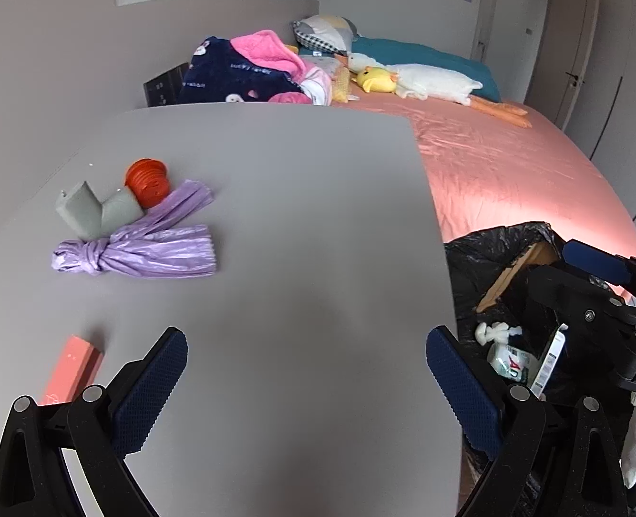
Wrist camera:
(1) Checking: how far is the spot at pixel 276,109 from my camera right now?
(1) 38.5 cm
(2) 18.7 cm
Solution: (1) 38.5 cm
(2) From where this photo was taken, how far away is the spot at pixel 507,215?
(1) 213.6 cm
(2) 80.3 cm
(3) 131.0 cm
(4) 49.2 cm
Solution: (2) 80.3 cm
(3) distance camera the spot at pixel 116,262
(1) 27.7 cm
(2) 17.4 cm
(3) 10.9 cm
(4) 6.8 cm
Solution: (2) 17.4 cm
(4) Now determine: the spot at pixel 538,336 or the spot at pixel 471,33, which is farther from the camera?
(1) the spot at pixel 471,33
(2) the spot at pixel 538,336
Solution: (1) the spot at pixel 471,33
(5) distance camera the spot at pixel 102,48
(1) 28.3 cm
(2) 75.0 cm
(3) 17.4 cm
(4) 46.0 cm
Solution: (1) 28.3 cm
(6) please estimate depth for the spot at pixel 91,73
(1) 28.7 cm
(2) 18.1 cm
Solution: (1) 28.7 cm
